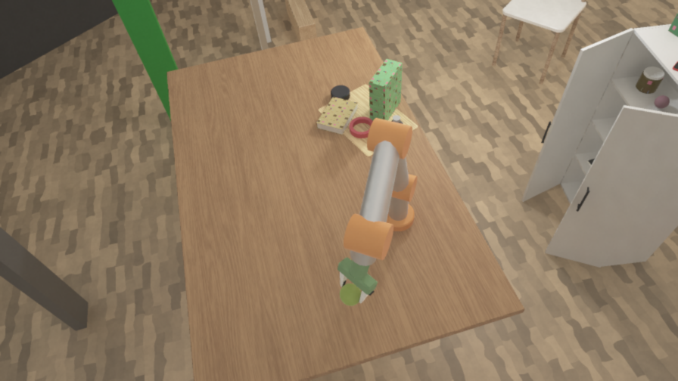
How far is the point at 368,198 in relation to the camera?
1.11 m

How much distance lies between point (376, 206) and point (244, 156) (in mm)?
956

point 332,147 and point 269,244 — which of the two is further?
point 332,147

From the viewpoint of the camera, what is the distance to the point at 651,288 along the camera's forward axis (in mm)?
2420

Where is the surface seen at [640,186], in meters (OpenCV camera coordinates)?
(1.285, -0.018, 1.996)

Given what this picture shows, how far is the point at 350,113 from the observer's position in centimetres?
196.2

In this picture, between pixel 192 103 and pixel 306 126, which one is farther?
pixel 192 103

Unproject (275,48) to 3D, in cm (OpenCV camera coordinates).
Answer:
(-31.9, -70.9, 234.0)

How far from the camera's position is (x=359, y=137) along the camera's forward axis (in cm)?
190.9

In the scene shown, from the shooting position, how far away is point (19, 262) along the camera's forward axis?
6.771ft

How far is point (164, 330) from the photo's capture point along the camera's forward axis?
246.9 cm

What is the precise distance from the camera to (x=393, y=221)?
1614 millimetres

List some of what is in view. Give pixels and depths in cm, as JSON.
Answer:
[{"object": "box", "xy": [385, 90], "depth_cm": 180.6}, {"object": "can", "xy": [340, 92], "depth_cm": 204.4}, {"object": "book", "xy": [337, 116], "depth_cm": 195.9}]

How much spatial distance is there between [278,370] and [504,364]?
1338 millimetres

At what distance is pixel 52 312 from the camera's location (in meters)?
2.31

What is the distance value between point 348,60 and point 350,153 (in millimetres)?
600

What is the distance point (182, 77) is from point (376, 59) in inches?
36.73

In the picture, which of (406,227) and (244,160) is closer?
(406,227)
